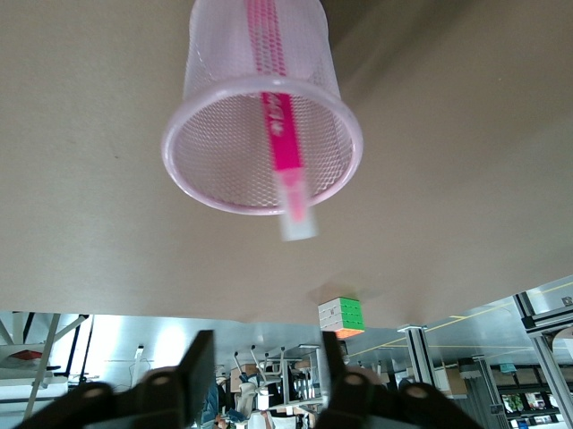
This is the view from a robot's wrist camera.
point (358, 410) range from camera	9.4cm.
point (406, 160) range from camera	31.5cm.
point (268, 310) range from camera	68.2cm.
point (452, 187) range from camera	35.8cm.
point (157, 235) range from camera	39.4cm.
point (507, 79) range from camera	24.5cm.
